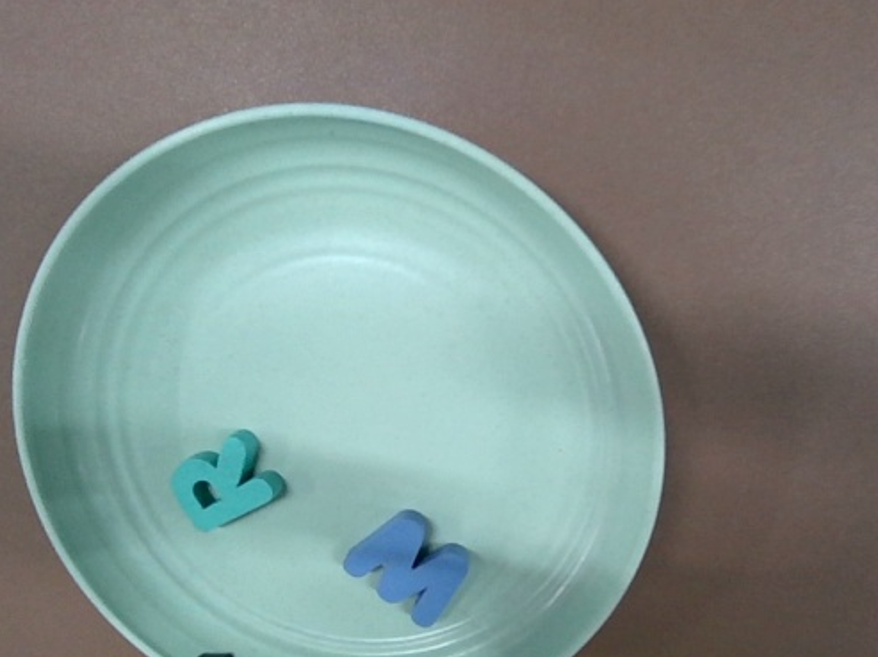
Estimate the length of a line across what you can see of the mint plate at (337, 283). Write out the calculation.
Physical size ~ 19.6 cm
Edge pixels: (41, 265), (637, 570)
Size in pixels = sqrt((637 - 41)**2 + (570 - 265)**2) = 670 px
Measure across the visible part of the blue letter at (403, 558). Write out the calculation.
Physical size ~ 3.5 cm
Edge pixels: (373, 534), (453, 597)
Size in pixels = sqrt((453 - 373)**2 + (597 - 534)**2) = 102 px
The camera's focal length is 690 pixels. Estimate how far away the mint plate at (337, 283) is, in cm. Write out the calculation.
Distance = focal length * physical size / size in pixels = 690 * 19.6 / 670 = 20.2 cm
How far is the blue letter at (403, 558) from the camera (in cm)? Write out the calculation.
Distance = focal length * physical size / size in pixels = 690 * 3.5 / 102 = 23.7 cm
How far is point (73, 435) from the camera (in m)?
0.225
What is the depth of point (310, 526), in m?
0.241
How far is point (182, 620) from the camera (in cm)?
24.4
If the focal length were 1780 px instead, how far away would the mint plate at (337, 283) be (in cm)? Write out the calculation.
Distance = focal length * physical size / size in pixels = 1780 * 19.6 / 670 = 52.1 cm
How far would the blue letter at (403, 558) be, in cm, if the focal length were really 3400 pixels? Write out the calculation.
Distance = focal length * physical size / size in pixels = 3400 * 3.5 / 102 = 116.7 cm
